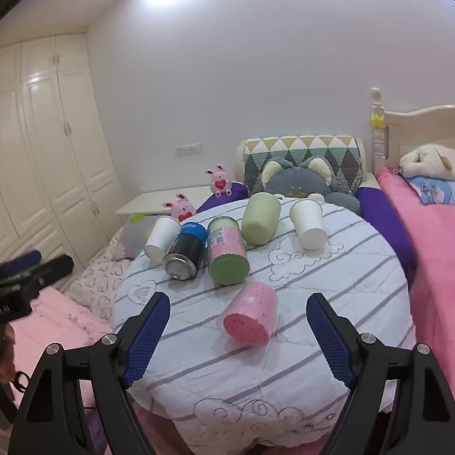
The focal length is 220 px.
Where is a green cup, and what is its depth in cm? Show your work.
Location: (261, 218)
Endpoints: (243, 214), (278, 223)
Size in the image = √((278 - 243)² + (223 - 214)²) = 36 px
Real size ≈ 7.2 cm
Distance from the camera = focal length × real size / size in the image = 220 × 7.2 / 36 = 44.0 cm
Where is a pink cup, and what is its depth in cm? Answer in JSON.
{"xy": [251, 316], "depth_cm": 22.3}
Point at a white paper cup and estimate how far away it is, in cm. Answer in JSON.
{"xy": [306, 213], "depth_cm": 39.2}
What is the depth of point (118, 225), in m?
2.00
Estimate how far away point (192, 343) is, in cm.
26.7
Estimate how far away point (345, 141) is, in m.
0.98
